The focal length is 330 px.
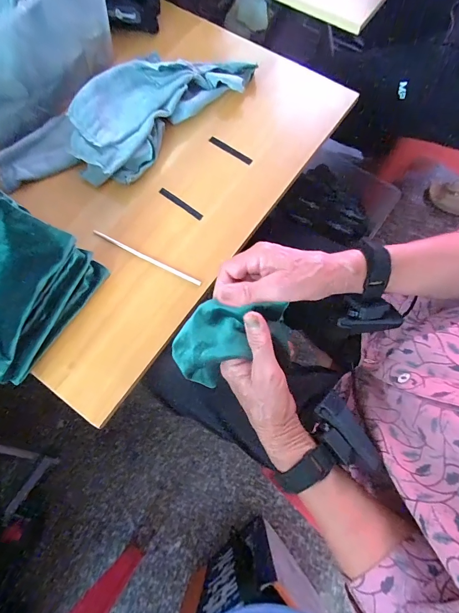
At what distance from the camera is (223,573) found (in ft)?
2.032

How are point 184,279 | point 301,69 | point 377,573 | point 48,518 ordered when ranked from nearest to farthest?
point 377,573 < point 184,279 < point 301,69 < point 48,518

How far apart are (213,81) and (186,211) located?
0.210 m

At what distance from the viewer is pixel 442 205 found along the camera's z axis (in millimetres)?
995

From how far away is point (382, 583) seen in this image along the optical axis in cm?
27.9

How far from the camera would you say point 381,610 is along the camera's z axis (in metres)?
0.273

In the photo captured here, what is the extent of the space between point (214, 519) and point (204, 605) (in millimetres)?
225

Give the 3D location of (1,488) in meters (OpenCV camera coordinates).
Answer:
(-0.500, 0.400, 0.734)

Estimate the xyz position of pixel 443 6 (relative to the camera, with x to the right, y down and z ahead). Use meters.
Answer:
(0.381, -0.532, 0.595)

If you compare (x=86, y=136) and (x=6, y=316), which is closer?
(x=6, y=316)

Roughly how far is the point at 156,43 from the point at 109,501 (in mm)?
964

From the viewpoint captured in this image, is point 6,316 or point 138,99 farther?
point 138,99

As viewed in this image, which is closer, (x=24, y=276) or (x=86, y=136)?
(x=24, y=276)

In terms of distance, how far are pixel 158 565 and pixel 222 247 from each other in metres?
0.735

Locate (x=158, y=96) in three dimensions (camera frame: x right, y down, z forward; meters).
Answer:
(-0.100, -0.296, 0.472)

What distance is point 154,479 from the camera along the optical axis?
0.814 meters

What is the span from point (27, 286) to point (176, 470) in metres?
0.621

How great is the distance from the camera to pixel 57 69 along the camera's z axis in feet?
1.530

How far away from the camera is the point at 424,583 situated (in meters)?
0.276

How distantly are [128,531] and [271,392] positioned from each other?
69.6cm

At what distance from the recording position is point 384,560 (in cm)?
28.5

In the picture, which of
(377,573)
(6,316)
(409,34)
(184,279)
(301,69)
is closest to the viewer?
(377,573)

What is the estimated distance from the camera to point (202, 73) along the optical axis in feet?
1.635
